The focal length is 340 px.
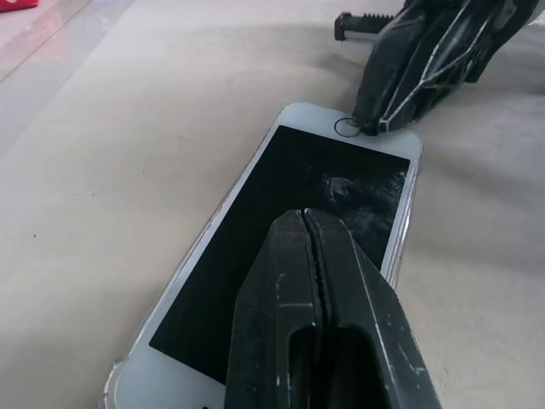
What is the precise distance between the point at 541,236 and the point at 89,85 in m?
0.202

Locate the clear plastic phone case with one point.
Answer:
(114, 385)

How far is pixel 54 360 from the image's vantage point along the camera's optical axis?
0.087 meters

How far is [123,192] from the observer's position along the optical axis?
124 millimetres

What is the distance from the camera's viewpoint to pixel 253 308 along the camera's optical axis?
2.36 inches

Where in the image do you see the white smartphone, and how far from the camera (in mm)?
[247,221], 111 mm

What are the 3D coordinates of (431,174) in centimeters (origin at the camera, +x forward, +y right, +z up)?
(12.1, 5.8, 1.1)

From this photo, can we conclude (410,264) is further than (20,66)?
No

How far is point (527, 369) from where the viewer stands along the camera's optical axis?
0.270 ft

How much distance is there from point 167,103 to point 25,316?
4.04 inches

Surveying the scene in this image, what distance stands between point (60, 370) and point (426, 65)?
0.145m

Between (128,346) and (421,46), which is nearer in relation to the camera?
(128,346)

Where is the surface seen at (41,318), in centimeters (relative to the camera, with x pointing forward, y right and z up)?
(9.5, -6.6, -3.2)

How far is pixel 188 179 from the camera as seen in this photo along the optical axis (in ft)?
0.412

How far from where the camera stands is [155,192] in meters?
0.123

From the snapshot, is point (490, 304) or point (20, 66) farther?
point (20, 66)

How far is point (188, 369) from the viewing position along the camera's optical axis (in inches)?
3.18

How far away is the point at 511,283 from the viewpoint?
96mm

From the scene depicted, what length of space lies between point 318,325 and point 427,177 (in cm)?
8.6
